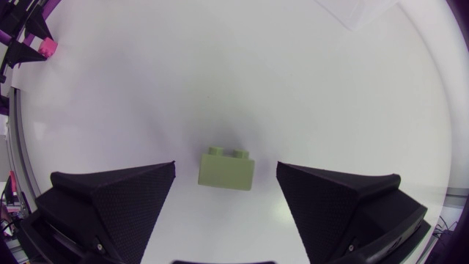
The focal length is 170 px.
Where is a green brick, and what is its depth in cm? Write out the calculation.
Location: (227, 171)
Edge pixels: (200, 165), (253, 171)
Size in pixels = √((253 - 200)² + (171 - 165)²) = 53 px
True size ≈ 3.0 cm
Distance from the camera = focal length · true size / size in pixels = 170 · 3.0 / 53 = 9.6 cm
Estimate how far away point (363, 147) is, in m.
0.126
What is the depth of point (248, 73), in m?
0.133
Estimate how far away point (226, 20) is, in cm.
14.0
